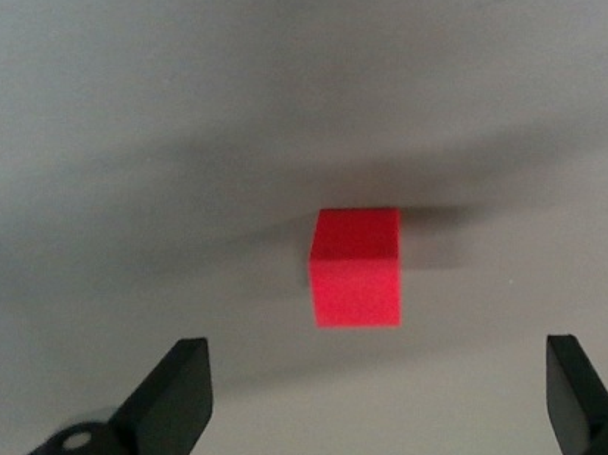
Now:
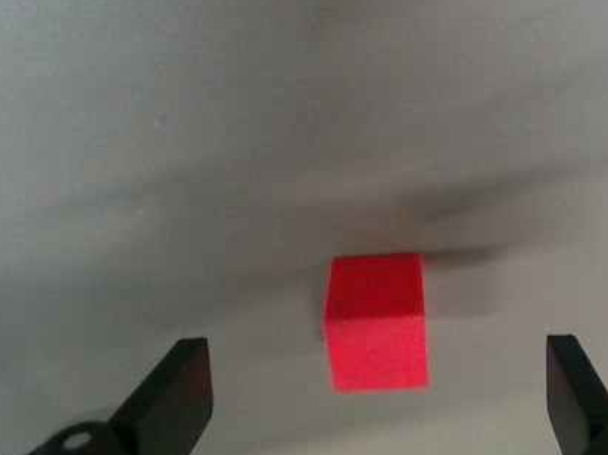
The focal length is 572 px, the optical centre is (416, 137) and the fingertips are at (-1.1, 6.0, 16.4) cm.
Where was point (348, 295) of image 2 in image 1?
[332, 243]
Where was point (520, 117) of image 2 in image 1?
[498, 88]
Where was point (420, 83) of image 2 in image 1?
[404, 53]
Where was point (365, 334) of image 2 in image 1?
[347, 277]
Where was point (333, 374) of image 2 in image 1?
[316, 312]
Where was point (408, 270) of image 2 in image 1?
[390, 223]
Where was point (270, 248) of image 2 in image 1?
[262, 199]
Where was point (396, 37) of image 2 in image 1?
[383, 11]
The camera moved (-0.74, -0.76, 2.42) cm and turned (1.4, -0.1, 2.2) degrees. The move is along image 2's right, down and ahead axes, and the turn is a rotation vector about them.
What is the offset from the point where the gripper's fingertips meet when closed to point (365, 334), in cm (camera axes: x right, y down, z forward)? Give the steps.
Same point in image 1: (347, 277)
Lens distortion: small
Without the rotation = (347, 277) rotated by (-1.4, 0.1, -2.2) degrees = (353, 294)
Disparity in y = 294 - 334 = -40 px
Pixels from centre = 294 - 137 = 157 px
Depth = (focal length * move down - pixels from centre * move ahead) / disparity = (572 * (-0.76) - 157 * 2.42) / (-40) = (-434.72 - 379.94) / (-40) = -814.66 / (-40) = 20.4 cm
Right of the camera = (x - centre x) * depth / focal length = (365 - 416) * 20.4 / 572 = -1.8 cm
Down from the camera = (y - centre y) * depth / focal length = (334 - 137) * 20.4 / 572 = 7.0 cm
Offset = (right, down, depth) - fingertips = (-1.8, 7.0, 20.4) - (-1.1, 6.0, 16.4) = (-0.7, 1.0, 4.0) cm
Between the fingers? no
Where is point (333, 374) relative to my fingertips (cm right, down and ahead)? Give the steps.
Same point in image 1: (316, 312)
Lens distortion: small
Without the rotation = (316, 312) rotated by (-1.4, 0.1, -2.2) degrees = (323, 331)
Disparity in y = 331 - 374 = -43 px
Pixels from centre = 331 - 137 = 194 px
Depth = (focal length * move down - pixels from centre * move ahead) / disparity = (572 * (-0.76) - 194 * 2.42) / (-43) = (-434.72 - 469.48) / (-43) = -904.2 / (-43) = 21.0 cm
Right of the camera = (x - centre x) * depth / focal length = (333 - 416) * 21.0 / 572 = -3.0 cm
Down from the camera = (y - centre y) * depth / focal length = (374 - 137) * 21.0 / 572 = 8.7 cm
Offset = (right, down, depth) - fingertips = (-3.0, 8.7, 21.0) - (-1.1, 6.0, 16.4) = (-1.9, 2.7, 4.6) cm
Between the fingers? no
